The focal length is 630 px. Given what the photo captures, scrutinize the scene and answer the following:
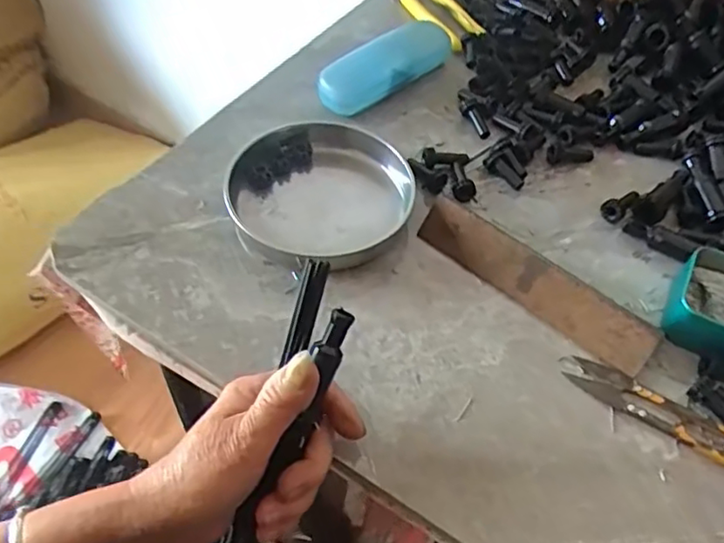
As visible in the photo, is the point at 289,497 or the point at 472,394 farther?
the point at 472,394

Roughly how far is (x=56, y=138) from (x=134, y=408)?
71.1 centimetres

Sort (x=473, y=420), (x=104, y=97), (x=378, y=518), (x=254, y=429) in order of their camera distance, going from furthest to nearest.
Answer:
1. (x=104, y=97)
2. (x=378, y=518)
3. (x=473, y=420)
4. (x=254, y=429)

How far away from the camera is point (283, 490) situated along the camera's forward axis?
1.136 feet

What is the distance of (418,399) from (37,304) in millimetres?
1137

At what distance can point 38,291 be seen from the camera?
1.295 metres

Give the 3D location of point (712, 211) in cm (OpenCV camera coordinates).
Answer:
(27.9, -4.8, 50.4)

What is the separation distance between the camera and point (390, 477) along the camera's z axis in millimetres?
380

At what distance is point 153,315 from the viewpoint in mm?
439

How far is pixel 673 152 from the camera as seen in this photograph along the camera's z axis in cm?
55.8

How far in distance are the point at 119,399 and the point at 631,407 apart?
111.3cm

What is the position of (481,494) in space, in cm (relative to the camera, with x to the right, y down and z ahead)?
(7.0, 13.0, 37.1)

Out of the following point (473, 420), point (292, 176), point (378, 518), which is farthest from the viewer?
point (378, 518)

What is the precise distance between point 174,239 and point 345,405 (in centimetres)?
20.4

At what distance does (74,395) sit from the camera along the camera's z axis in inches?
50.73

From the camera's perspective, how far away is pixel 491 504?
1.207 ft

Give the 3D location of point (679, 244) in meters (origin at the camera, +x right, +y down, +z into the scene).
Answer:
(0.243, -0.020, 0.485)

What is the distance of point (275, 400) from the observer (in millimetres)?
339

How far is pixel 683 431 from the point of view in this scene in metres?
0.398

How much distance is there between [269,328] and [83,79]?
68.70 inches

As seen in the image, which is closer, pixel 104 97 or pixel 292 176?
pixel 292 176

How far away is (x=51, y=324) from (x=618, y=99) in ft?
3.791

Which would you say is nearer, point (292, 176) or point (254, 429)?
point (254, 429)
